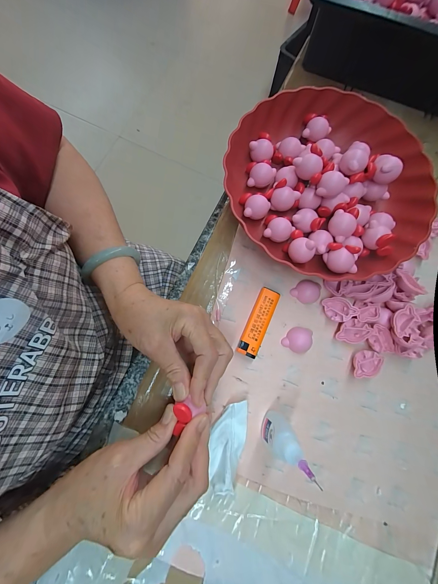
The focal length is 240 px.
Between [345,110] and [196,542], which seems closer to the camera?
[196,542]

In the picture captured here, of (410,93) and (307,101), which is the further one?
(410,93)

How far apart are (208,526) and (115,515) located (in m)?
0.125

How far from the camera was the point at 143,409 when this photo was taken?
0.267 meters

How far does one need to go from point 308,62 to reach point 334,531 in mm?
599

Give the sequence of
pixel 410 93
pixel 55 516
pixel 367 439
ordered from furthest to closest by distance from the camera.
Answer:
pixel 410 93, pixel 367 439, pixel 55 516

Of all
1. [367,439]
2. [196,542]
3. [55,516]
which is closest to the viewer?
[55,516]

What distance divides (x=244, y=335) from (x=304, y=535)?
0.198 meters

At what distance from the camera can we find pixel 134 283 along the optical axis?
0.819 feet

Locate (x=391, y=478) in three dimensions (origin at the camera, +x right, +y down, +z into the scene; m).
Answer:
(0.182, 0.196, 0.275)

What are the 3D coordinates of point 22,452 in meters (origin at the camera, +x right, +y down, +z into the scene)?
(-0.154, 0.124, 0.191)

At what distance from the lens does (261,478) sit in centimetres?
26.3

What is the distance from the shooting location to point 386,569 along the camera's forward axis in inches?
10.18

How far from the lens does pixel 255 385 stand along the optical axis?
0.277m

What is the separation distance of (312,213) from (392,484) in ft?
1.001

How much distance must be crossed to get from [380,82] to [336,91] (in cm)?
11.2

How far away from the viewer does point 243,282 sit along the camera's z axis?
29.7cm

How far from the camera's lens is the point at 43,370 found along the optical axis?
189 mm

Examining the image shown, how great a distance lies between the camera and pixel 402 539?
26.6cm

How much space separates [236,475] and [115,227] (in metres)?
0.297

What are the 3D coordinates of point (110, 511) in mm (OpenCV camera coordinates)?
(-75, 150, 174)

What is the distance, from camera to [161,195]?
138.4 centimetres

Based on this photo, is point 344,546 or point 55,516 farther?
point 344,546
